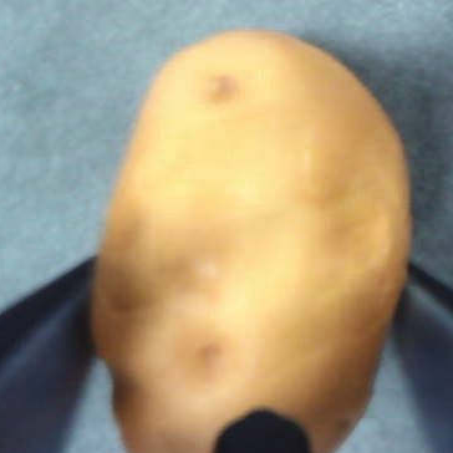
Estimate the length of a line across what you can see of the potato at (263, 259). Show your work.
True span ≈ 5.1 cm
Edges: (106, 221), (399, 292)
Span in the image = √((399 − 106)² + (292 − 221)²) = 301 px
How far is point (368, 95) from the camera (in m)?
0.108
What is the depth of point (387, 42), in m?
0.138
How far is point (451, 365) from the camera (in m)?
0.100
